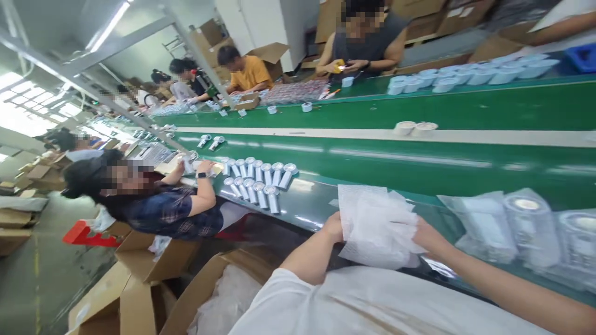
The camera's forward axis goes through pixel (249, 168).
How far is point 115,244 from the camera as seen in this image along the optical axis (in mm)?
2247

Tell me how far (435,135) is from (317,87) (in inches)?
29.17

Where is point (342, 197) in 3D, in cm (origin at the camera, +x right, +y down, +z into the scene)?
(29.6, 12.4, 46.8)

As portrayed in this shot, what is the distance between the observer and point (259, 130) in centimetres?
103.7

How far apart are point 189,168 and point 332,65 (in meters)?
1.276

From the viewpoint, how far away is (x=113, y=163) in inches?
21.91

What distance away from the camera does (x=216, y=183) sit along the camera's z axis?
91.5cm

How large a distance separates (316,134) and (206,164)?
0.678 metres

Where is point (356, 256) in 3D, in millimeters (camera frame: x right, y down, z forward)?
(290, 316, 398)

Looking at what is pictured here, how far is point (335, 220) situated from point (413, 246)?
16.1 centimetres

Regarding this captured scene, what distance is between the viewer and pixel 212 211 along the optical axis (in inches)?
35.59

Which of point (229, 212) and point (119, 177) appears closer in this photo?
point (119, 177)

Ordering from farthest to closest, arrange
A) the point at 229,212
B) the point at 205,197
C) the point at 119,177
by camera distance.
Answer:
the point at 229,212 → the point at 205,197 → the point at 119,177

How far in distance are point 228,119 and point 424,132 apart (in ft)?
4.905

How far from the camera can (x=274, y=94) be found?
3.909ft

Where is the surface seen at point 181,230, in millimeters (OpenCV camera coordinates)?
(-365, 436, 782)

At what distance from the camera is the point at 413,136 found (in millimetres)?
633

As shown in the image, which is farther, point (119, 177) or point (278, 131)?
point (278, 131)

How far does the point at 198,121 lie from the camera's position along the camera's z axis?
6.337 ft

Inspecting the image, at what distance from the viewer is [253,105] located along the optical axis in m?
1.261

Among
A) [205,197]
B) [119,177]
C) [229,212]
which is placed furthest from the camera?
[229,212]

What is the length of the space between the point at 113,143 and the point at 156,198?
243.1 centimetres
